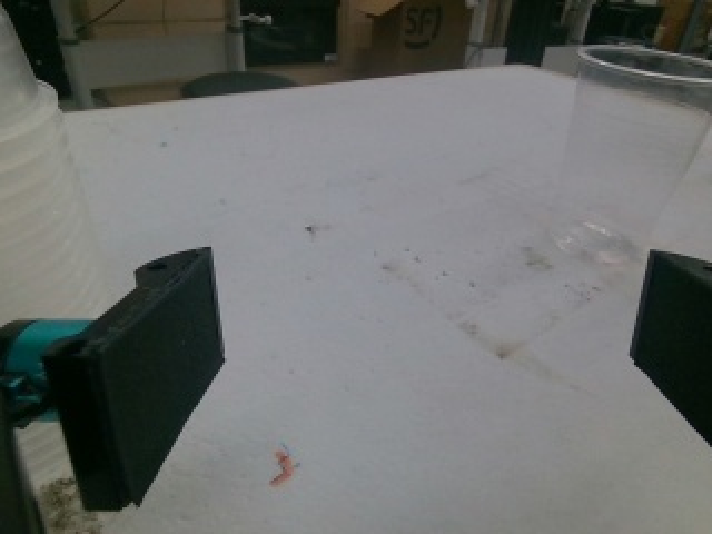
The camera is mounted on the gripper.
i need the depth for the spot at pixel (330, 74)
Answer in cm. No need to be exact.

about 277 centimetres

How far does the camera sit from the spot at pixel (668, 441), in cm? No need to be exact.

about 15 centimetres

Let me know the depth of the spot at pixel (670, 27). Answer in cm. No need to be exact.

about 370 centimetres

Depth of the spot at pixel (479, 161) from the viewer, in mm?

about 350 millimetres

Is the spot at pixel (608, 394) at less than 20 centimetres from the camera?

yes

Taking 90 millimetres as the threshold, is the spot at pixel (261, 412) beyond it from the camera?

yes

